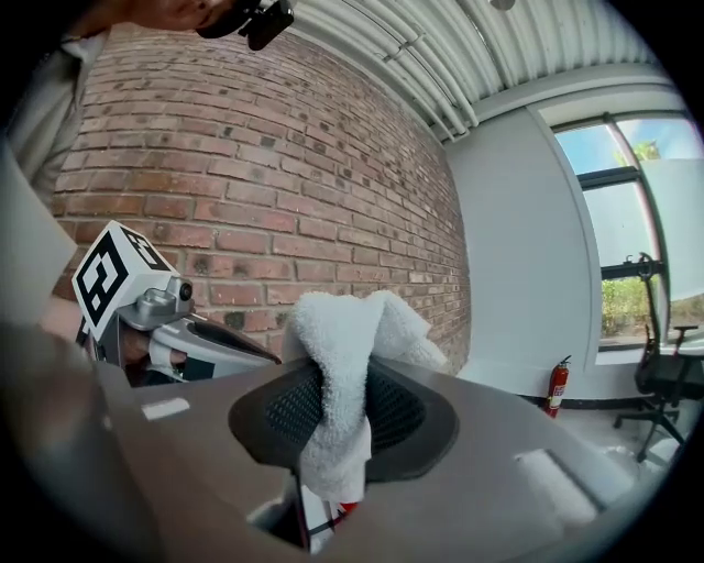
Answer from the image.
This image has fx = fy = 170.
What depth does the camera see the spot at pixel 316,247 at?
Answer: It's roughly 17 in from the lens.
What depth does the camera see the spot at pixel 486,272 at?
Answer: It's roughly 48 in from the lens.
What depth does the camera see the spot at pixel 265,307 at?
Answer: It's roughly 14 in from the lens.
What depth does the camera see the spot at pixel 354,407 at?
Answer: It's roughly 3 in from the lens.
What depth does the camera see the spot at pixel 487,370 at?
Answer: It's roughly 44 in from the lens.
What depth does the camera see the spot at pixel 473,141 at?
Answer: It's roughly 46 in from the lens.
